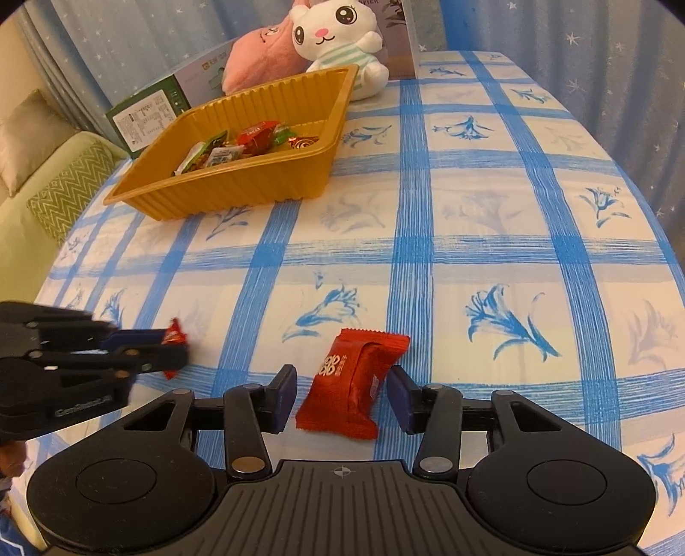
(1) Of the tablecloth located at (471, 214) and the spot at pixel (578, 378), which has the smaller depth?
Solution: the spot at pixel (578, 378)
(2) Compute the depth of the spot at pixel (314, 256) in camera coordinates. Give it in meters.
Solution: about 0.245 m
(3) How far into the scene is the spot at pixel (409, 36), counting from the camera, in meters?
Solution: about 0.343 m
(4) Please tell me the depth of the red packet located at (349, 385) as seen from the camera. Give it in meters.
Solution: about 0.135 m
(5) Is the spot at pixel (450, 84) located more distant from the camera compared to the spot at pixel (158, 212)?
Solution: yes
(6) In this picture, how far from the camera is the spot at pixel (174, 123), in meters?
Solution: about 0.360 m
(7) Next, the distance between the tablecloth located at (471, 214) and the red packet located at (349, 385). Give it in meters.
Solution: about 0.169 m
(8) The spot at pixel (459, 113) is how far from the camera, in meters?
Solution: about 0.312 m
